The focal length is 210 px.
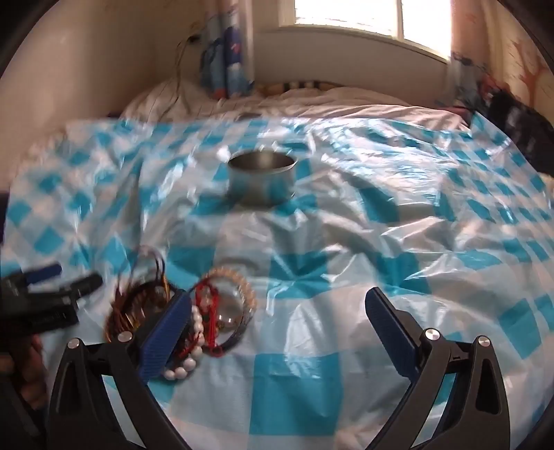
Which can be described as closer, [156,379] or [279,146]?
[156,379]

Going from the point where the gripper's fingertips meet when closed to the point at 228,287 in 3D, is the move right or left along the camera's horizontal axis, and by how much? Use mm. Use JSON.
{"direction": "left", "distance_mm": 45}

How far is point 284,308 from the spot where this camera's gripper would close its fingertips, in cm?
4.1

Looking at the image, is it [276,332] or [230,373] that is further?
[276,332]

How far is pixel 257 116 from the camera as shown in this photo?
26.72 inches

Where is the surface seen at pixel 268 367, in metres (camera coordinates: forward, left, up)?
(0.113, 0.006, -0.084)

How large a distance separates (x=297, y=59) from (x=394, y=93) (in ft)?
1.844

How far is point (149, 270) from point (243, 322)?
12.1cm

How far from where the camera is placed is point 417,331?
2.62 inches

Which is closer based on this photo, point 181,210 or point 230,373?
point 230,373

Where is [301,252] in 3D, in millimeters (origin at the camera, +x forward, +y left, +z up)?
(210, -23, -20)

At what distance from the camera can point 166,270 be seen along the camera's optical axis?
7.62 inches

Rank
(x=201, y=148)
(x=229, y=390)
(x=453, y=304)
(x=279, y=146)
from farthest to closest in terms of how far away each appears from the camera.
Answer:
(x=201, y=148)
(x=279, y=146)
(x=453, y=304)
(x=229, y=390)

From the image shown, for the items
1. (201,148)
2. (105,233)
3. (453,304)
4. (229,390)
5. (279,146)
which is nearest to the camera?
(229,390)

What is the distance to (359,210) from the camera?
241mm

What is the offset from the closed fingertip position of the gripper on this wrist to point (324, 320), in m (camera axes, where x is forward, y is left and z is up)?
(0.015, -0.033, -0.028)

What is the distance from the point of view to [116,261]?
0.644ft

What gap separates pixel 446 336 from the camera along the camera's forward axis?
0.111 meters

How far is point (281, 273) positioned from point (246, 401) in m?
0.121

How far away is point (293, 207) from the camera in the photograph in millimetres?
271

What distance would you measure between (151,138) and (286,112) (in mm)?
481

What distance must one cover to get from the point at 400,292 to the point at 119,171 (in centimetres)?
57.7

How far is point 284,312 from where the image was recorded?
6.24 inches

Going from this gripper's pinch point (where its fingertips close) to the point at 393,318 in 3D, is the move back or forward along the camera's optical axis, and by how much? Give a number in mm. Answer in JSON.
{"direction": "back", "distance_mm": 51}

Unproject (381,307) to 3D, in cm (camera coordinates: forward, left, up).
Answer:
(9.0, -5.0, -3.7)

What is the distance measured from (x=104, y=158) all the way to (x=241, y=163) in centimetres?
39.2

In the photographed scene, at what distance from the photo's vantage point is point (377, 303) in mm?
95
